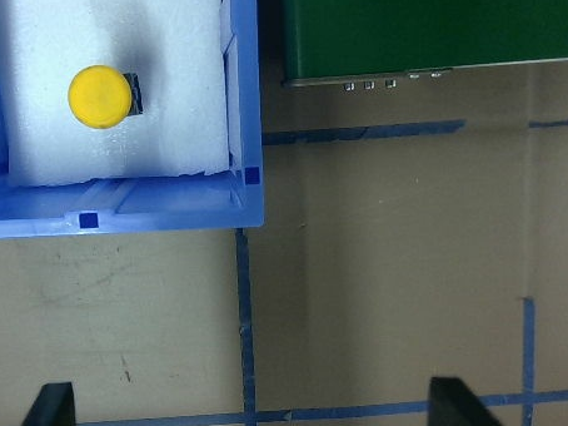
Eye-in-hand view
**how much further does the gripper need to advance to be level with the yellow button**
That'd be 20.4 centimeters.

**What's the left-right separation from the fingertips to the yellow button?**
7.5 centimeters to the left.

